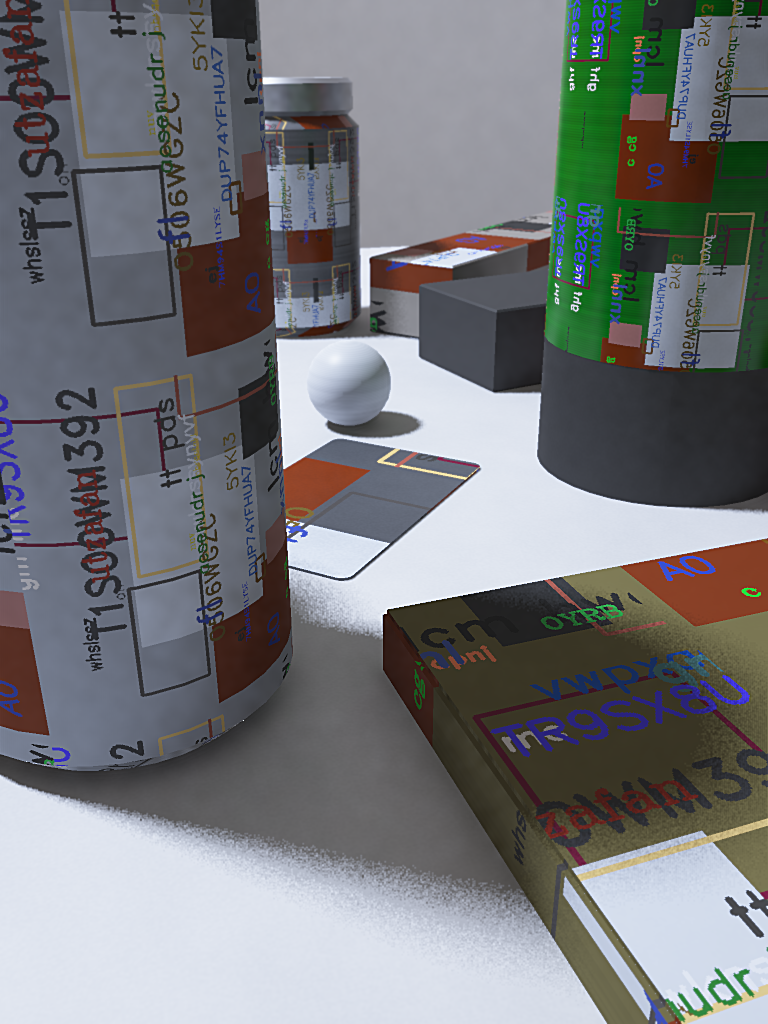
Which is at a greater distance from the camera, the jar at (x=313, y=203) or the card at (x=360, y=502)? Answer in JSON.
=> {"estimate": "jar"}
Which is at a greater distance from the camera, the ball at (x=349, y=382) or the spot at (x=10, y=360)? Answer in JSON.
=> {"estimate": "ball at (x=349, y=382)"}
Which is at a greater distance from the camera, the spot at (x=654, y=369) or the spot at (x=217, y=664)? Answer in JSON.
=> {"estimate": "spot at (x=654, y=369)"}
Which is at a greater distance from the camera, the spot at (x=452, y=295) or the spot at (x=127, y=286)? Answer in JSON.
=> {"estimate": "spot at (x=452, y=295)"}
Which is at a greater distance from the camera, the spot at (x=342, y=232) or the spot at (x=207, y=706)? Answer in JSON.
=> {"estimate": "spot at (x=342, y=232)"}
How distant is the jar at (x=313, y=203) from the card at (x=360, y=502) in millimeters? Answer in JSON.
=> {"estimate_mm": 201}
